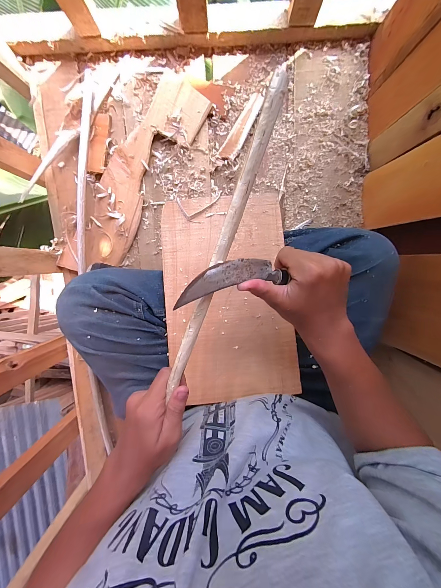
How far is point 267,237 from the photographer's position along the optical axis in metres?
0.398

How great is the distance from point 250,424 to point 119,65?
0.713m

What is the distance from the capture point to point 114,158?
519mm

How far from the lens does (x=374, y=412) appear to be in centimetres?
26.7

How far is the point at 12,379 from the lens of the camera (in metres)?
0.428

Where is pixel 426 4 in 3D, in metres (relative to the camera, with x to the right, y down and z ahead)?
(0.297, -0.417, 0.349)

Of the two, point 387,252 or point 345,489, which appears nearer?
point 345,489

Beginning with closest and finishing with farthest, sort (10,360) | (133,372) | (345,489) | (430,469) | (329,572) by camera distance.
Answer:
(329,572) < (345,489) < (430,469) < (133,372) < (10,360)

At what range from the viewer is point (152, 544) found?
202 millimetres

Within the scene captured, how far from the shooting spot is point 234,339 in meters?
0.382

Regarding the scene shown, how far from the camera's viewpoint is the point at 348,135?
51.1 centimetres

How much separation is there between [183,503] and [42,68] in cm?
80.7

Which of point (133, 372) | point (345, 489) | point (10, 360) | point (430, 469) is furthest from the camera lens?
point (10, 360)

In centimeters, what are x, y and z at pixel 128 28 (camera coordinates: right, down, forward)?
(-17.4, -50.5, 46.0)

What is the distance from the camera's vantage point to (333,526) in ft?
0.607

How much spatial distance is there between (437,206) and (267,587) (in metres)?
0.463

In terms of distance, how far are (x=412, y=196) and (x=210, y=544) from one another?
0.515 meters

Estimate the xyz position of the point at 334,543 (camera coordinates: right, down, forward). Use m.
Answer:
(0.082, 0.180, 0.174)

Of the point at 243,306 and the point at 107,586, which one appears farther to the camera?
the point at 243,306

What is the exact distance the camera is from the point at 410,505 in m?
0.211

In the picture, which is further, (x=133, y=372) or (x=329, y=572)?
(x=133, y=372)

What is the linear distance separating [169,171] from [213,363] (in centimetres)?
42.5

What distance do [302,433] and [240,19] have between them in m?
0.730
